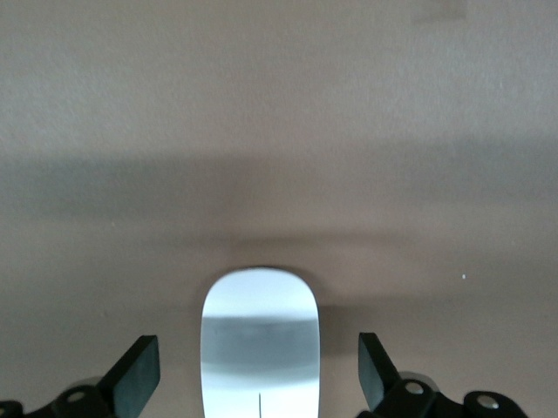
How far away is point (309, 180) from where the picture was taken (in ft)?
0.529

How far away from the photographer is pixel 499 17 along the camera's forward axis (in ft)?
0.474

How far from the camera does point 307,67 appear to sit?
15.0 cm

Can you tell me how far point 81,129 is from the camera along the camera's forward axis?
0.516 feet

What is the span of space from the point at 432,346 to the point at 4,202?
0.231 metres

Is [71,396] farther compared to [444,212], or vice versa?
[444,212]

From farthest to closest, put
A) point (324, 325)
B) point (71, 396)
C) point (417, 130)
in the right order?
point (324, 325) → point (417, 130) → point (71, 396)

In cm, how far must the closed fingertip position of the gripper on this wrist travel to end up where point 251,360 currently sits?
1.2

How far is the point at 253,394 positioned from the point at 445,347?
0.341ft

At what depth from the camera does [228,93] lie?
0.502 ft

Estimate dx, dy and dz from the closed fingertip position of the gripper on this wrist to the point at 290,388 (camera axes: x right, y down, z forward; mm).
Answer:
(15, 25, 2)

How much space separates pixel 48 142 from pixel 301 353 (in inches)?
6.21

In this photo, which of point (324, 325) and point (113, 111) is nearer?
point (113, 111)

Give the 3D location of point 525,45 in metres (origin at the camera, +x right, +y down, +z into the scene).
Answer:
(0.107, -0.073, 0.147)

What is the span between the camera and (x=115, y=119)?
156 mm

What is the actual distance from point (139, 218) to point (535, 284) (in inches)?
7.99

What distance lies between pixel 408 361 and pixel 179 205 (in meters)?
0.146

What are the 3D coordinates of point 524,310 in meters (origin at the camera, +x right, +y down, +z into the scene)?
(0.126, 0.051, 0.174)

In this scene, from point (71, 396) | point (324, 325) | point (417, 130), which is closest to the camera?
point (71, 396)

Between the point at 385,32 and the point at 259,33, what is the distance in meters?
0.055

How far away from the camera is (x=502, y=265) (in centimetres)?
16.9

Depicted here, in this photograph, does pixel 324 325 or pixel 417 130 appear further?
pixel 324 325

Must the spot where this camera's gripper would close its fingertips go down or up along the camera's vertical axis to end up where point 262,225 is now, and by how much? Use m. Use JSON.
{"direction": "up", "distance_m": 0.056}

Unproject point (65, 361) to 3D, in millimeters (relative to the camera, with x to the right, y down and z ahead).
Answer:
(-119, 82, 185)

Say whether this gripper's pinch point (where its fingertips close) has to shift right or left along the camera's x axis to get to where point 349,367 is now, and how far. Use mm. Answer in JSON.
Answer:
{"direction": "right", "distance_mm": 47}

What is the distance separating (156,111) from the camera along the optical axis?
15.5 cm

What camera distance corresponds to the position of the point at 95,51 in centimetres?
15.0
